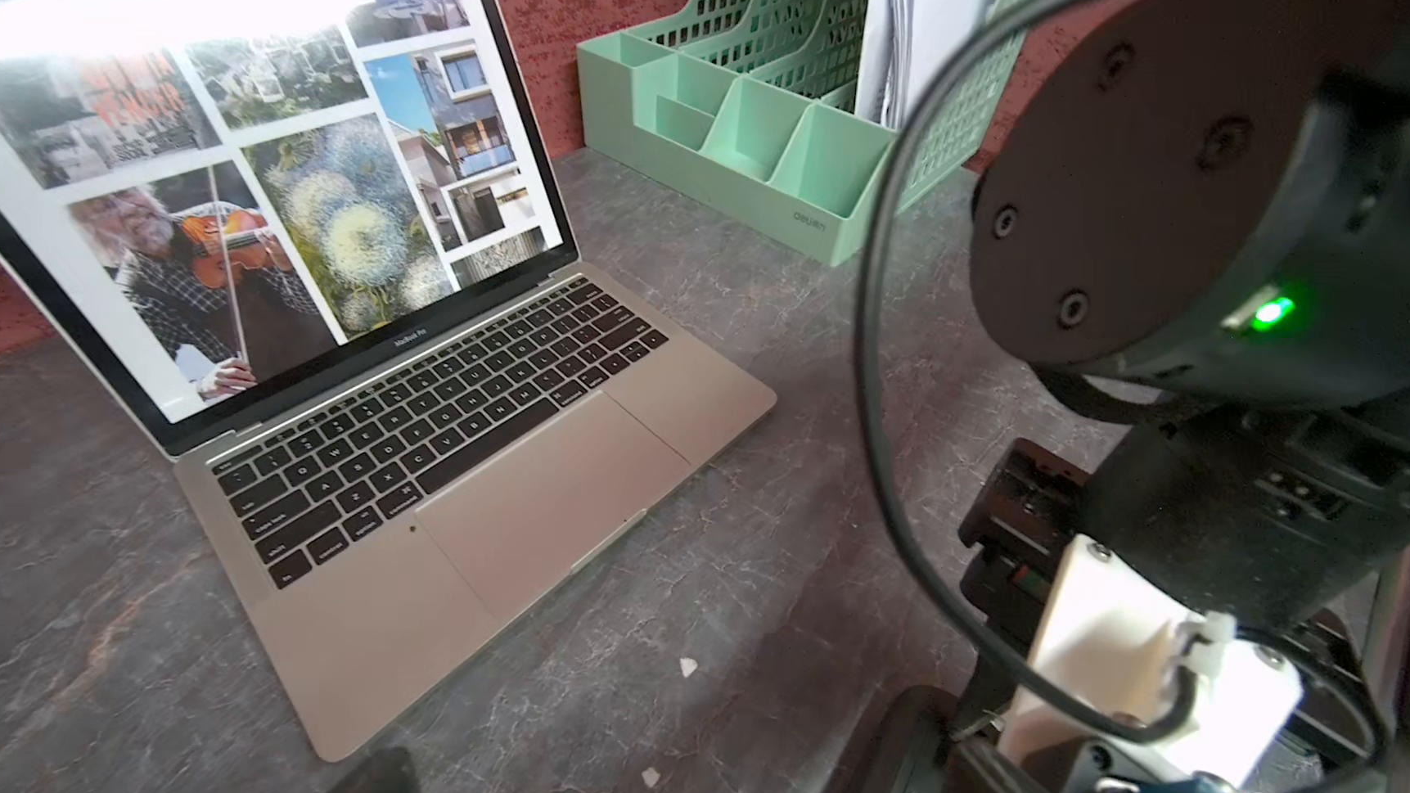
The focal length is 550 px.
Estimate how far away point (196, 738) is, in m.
0.241
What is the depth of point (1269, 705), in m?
0.123
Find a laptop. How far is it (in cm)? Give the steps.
Position in the image: (246, 164)
Endpoints: (106, 386), (527, 100)
Size in pixels = sqrt((527 - 106)^2 + (386 - 100)^2) = 509 px
True size: about 30.7 cm
Distance = focal length * true size / size in pixels = 550 * 30.7 / 509 = 33.2 cm
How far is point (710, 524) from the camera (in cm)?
31.8
